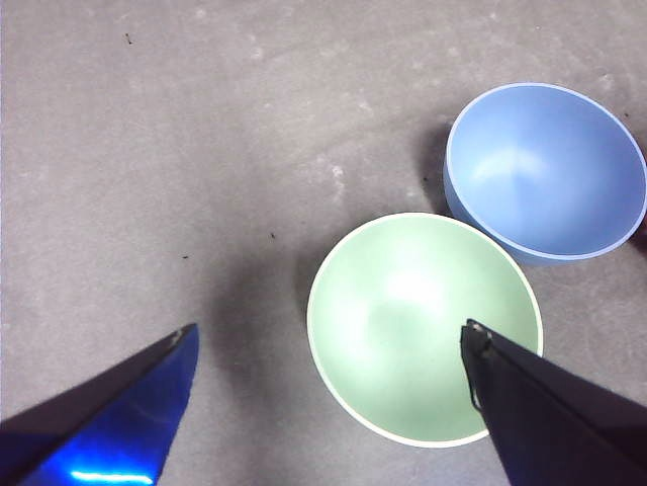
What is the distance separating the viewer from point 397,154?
0.43 meters

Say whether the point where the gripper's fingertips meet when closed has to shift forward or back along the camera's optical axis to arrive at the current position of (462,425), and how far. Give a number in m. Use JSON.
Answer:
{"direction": "forward", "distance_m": 0.156}

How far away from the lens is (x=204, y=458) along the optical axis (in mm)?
334

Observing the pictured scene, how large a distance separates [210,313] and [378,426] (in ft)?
0.55

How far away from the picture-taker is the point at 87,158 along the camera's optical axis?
1.401 ft

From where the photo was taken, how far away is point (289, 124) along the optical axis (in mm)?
447

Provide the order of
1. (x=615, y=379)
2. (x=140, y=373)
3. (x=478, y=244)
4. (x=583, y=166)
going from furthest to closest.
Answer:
(x=583, y=166)
(x=615, y=379)
(x=478, y=244)
(x=140, y=373)

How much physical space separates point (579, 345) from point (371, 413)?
0.19 meters

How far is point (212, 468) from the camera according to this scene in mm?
332

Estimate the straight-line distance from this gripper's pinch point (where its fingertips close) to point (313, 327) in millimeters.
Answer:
168

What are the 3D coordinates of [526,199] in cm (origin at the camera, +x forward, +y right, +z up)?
(41.1, 17.4, 3.9)

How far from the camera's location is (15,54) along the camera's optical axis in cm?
47.1

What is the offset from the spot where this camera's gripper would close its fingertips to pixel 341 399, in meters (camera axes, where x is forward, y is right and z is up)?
(0.144, 0.006, -0.067)

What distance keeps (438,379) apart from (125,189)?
1.024 ft

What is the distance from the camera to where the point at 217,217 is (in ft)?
1.34

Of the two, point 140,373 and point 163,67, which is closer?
point 140,373

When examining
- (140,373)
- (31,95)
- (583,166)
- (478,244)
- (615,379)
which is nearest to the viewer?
(140,373)

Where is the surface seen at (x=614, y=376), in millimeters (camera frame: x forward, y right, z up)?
(359, 220, -103)

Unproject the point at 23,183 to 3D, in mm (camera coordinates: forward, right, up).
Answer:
(415, -277, 54)

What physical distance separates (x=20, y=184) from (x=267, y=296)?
0.25 meters

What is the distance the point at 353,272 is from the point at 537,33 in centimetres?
35.6

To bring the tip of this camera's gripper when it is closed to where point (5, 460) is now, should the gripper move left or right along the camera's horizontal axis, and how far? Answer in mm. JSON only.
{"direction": "left", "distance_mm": 46}

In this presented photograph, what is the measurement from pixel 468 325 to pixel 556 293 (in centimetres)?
29.3

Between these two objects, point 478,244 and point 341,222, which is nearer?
point 478,244

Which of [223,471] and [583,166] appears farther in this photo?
[583,166]

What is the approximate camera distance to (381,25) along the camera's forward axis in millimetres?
498

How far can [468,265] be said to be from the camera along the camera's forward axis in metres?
0.34
